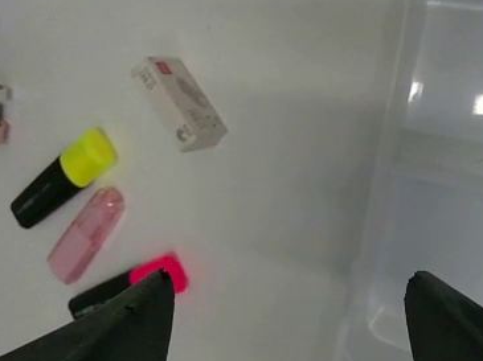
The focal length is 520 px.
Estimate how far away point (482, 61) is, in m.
0.24
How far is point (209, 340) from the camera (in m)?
0.34
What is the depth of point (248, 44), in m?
0.29
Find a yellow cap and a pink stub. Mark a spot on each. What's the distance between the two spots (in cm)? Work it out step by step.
Yellow cap: pixel (91, 155), depth ≈ 33.0 cm
Pink stub: pixel (91, 228), depth ≈ 35.0 cm
Offset across the image ≈ 4.8 cm
Depth offset = 35.0 − 33.0 = 2.0 cm
Total distance = √(offset across the image² + depth offset²) = √(4.8² + 2.0²) = 5.2 cm
